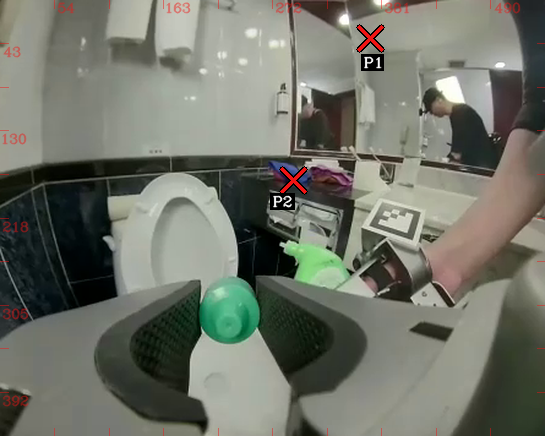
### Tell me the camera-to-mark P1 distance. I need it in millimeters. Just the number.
1409

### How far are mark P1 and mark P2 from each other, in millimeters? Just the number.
2113

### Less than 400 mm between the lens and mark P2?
Nope.

